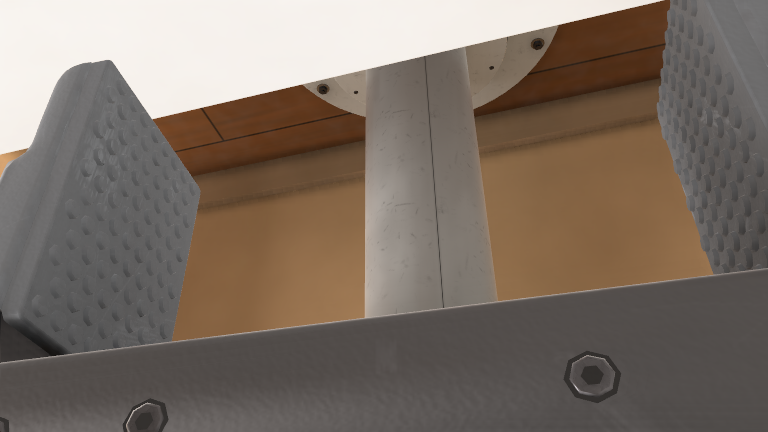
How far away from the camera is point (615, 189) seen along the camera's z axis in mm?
1335

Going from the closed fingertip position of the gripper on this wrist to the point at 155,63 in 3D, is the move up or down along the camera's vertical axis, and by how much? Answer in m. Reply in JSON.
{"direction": "up", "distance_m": 0.063}

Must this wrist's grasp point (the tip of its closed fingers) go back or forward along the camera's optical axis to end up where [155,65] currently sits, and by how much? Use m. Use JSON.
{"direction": "forward", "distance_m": 0.266}

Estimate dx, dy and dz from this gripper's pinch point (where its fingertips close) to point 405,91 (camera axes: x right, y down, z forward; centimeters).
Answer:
(2.9, -15.8, 88.6)

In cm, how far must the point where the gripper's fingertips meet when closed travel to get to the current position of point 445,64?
95.8

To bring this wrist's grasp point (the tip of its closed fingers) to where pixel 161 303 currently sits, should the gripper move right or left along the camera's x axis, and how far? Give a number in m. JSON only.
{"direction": "left", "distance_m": 0.043}

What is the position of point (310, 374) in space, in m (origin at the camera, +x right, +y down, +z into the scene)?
(-0.007, 0.016, 0.068)

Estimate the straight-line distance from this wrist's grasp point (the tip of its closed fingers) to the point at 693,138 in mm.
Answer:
52

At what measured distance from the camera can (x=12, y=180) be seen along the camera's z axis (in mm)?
107

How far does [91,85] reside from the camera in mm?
119

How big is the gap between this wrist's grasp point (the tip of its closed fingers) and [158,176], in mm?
48

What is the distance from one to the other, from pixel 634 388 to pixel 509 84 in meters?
1.376

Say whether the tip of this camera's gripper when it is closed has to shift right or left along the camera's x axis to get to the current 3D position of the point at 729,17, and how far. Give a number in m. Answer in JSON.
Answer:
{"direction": "right", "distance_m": 0.044}

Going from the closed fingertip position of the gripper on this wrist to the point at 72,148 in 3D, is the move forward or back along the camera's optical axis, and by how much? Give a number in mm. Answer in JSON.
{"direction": "back", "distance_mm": 20}

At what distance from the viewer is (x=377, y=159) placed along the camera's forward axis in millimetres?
973

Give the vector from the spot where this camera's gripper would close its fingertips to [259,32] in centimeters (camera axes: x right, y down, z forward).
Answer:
(-7.0, -7.6, 24.9)

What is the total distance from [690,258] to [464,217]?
0.543 m

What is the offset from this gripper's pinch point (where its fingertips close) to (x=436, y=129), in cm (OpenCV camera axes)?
(7.0, -9.6, 83.6)

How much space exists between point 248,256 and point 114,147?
140.2 centimetres

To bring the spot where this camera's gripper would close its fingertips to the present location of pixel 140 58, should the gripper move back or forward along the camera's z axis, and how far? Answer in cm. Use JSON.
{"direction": "forward", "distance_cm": 26.2}
